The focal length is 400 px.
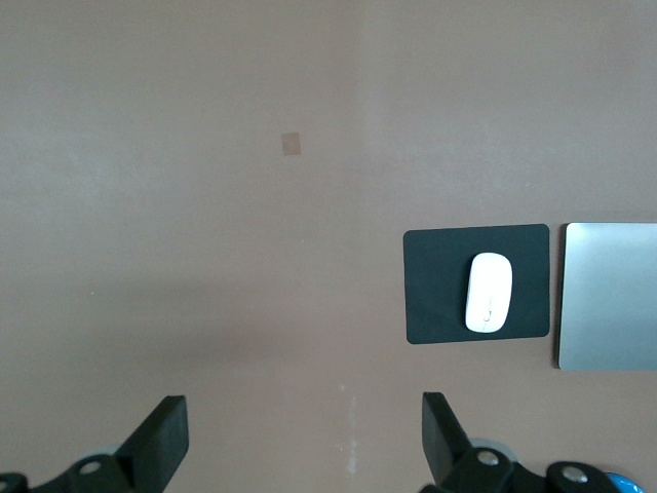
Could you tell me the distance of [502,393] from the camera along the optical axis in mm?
580

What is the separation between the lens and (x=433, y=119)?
541mm

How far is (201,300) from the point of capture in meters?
0.560

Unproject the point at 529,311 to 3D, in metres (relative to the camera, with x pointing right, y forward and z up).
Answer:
(0.284, 0.569, -0.087)

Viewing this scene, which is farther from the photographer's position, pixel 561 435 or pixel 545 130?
pixel 561 435

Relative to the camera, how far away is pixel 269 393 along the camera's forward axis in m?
0.574

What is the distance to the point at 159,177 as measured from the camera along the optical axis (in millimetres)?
542

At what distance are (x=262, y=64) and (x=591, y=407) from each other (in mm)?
681

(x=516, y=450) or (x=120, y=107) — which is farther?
(x=516, y=450)

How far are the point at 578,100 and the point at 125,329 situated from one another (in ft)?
2.320

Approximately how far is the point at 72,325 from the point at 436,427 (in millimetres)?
594

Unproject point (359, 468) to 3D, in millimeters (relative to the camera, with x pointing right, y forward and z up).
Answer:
(42, 587, -324)

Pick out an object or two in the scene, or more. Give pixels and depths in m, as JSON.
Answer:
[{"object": "mouse", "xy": [489, 293], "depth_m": 0.553}]

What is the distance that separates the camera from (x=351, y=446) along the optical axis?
58.4 centimetres

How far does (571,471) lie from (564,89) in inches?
22.94

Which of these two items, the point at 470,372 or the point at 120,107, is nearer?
the point at 120,107

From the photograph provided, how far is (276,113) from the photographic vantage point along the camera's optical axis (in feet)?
1.760

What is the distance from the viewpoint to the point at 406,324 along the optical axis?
0.568 meters
